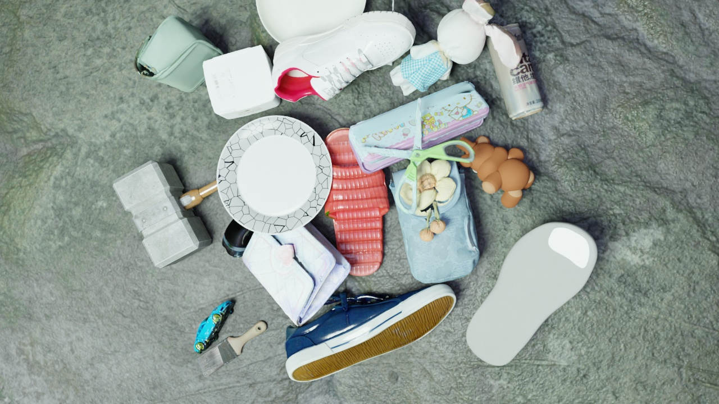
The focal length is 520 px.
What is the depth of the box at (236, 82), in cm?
86.6
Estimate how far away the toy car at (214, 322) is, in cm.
89.5
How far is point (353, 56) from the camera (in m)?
0.730
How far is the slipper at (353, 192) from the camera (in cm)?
82.5
